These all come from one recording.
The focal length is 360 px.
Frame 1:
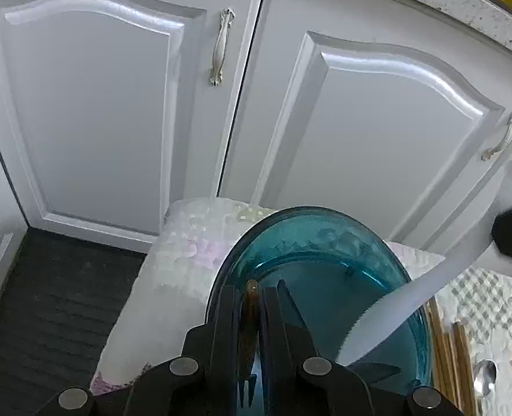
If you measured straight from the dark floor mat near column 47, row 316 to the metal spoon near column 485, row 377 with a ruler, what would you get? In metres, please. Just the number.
0.803

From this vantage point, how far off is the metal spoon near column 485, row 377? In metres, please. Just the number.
0.271

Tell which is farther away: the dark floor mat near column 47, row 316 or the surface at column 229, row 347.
dark floor mat near column 47, row 316

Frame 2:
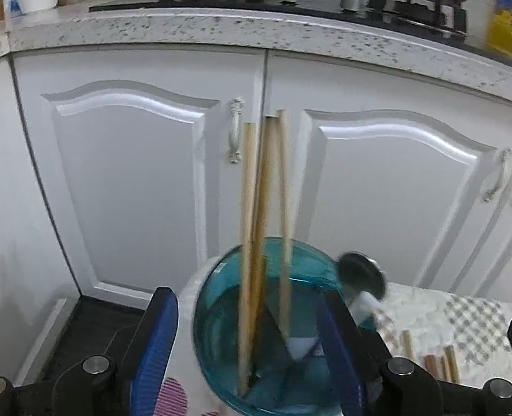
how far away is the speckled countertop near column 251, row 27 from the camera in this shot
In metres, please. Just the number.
0.415

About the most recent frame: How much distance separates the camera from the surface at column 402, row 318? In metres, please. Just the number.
0.367

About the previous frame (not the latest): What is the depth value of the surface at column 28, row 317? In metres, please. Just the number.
0.654

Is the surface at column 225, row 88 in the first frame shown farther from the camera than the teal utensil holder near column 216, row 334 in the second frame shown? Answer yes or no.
yes

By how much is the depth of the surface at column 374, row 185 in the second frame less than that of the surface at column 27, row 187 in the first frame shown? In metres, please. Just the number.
0.085

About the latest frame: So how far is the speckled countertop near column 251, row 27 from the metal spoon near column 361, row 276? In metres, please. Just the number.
0.347

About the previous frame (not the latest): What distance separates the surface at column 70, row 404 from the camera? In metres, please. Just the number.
0.062

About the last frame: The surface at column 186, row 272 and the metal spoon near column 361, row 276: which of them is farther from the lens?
surface at column 186, row 272

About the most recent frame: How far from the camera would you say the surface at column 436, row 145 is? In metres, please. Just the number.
0.501

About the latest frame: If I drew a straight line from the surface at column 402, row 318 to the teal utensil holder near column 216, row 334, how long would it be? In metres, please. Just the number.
0.239

